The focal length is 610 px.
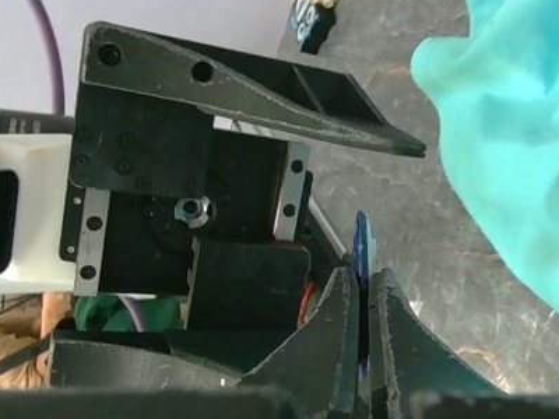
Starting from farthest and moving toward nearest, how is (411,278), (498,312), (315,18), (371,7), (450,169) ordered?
1. (315,18)
2. (371,7)
3. (411,278)
4. (450,169)
5. (498,312)

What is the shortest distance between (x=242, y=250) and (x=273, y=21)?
22.25 inches

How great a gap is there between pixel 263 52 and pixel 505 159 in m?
0.516

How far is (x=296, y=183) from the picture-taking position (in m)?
0.267

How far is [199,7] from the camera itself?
2.404ft

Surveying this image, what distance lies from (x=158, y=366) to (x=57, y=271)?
58mm

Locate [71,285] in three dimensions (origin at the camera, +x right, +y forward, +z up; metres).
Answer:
(-0.082, 0.259, -0.031)

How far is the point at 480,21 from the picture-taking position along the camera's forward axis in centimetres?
36.7

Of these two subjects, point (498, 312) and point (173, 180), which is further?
point (498, 312)

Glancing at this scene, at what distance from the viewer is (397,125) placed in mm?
459

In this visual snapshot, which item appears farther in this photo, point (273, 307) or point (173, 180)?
point (273, 307)

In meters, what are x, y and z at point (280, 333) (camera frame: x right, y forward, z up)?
(0.001, 0.270, -0.055)

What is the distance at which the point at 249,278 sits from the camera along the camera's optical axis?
0.864 feet

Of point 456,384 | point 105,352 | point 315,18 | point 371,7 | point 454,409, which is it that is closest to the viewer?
point 454,409

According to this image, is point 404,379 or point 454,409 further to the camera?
point 404,379

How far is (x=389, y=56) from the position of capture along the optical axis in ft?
1.566

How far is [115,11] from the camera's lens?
2.330 ft

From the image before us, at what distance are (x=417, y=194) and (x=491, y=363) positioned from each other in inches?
5.32

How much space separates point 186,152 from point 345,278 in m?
0.126

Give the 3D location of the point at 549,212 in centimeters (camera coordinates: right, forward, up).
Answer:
(13.3, 28.0, -0.2)

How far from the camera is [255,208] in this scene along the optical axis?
0.892ft

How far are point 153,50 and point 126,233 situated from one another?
79 millimetres

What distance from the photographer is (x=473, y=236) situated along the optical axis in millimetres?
370
